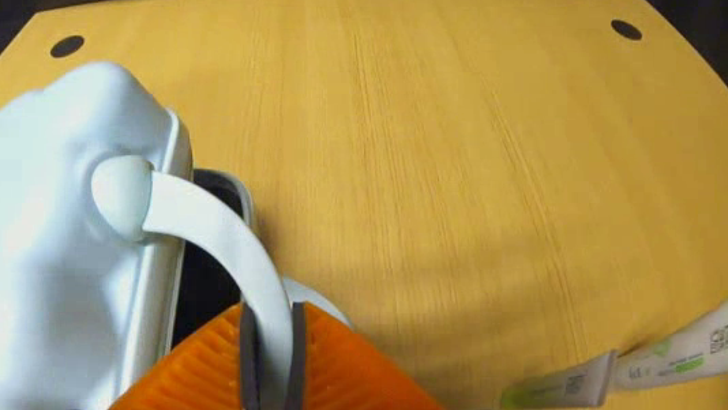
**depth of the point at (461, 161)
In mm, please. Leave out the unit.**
396

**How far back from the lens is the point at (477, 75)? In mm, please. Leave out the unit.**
462

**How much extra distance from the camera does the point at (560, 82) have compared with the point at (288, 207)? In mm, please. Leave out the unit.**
101

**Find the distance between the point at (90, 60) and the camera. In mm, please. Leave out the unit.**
458

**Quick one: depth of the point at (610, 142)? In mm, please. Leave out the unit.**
415

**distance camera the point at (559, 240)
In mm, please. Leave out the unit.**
352

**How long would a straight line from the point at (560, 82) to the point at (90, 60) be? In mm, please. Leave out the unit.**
597

